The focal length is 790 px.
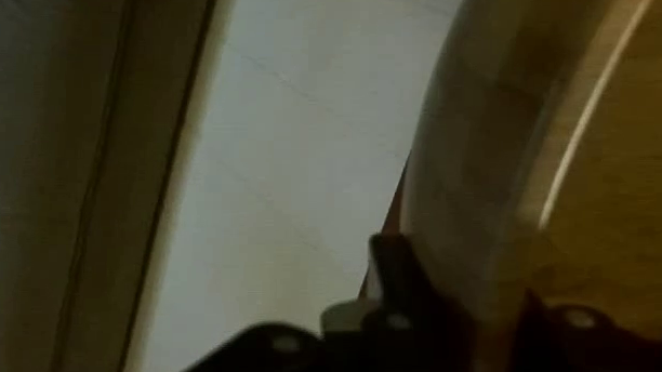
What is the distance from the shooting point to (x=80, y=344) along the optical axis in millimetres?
691

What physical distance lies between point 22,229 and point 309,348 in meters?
0.539

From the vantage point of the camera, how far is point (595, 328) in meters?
0.128

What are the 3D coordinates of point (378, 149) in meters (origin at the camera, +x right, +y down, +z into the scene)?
(0.028, -0.022, 0.488)

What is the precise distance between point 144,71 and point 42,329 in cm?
23.3

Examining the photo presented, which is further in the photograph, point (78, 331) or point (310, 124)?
point (78, 331)

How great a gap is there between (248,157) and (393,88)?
0.515 feet

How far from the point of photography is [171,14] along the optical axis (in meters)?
0.610

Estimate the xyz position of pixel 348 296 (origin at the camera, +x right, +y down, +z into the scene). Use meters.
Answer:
(0.011, 0.071, 0.505)

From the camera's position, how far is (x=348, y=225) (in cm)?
50.6

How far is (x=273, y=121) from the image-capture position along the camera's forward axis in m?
0.572

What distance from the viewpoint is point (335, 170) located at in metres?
0.517

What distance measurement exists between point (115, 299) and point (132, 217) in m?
0.081

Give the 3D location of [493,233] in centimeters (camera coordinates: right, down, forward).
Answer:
(2.6, 0.8, 13.0)

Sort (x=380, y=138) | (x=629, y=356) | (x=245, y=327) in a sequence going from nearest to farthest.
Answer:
(x=629, y=356), (x=380, y=138), (x=245, y=327)

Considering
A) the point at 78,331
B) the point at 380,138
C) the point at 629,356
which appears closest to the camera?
the point at 629,356

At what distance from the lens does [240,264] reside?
60.1 centimetres

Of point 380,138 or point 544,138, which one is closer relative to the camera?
point 544,138

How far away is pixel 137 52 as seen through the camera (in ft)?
1.981

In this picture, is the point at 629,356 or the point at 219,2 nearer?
the point at 629,356

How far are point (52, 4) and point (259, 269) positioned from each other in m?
0.240

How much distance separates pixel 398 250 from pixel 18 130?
49.0 centimetres

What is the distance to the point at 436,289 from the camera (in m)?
0.144
